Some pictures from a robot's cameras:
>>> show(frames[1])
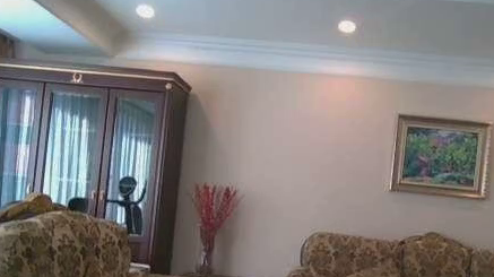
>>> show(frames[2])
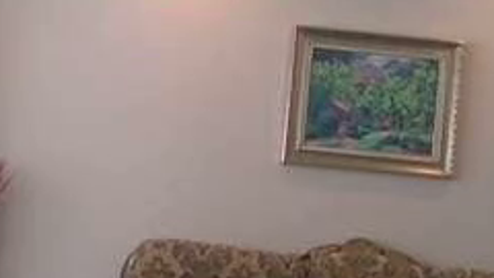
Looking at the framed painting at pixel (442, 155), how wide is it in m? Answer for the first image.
0.80 meters

